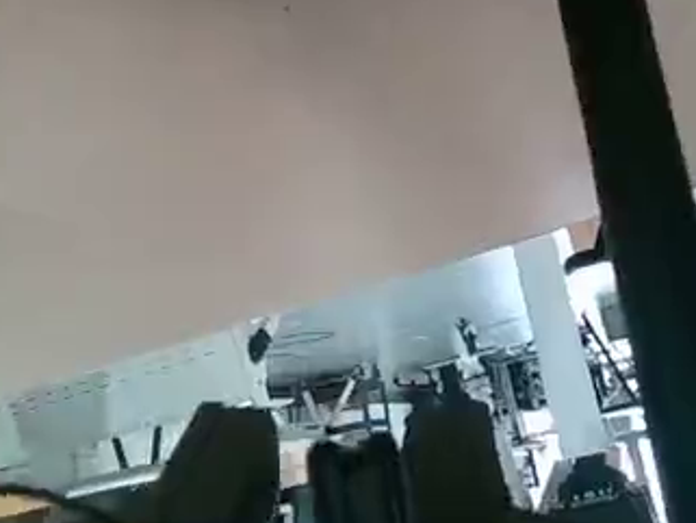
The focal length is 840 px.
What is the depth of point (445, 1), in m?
0.290
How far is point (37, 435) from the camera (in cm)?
306.4
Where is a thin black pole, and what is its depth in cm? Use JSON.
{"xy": [655, 246], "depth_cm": 16.6}
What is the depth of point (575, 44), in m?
0.186
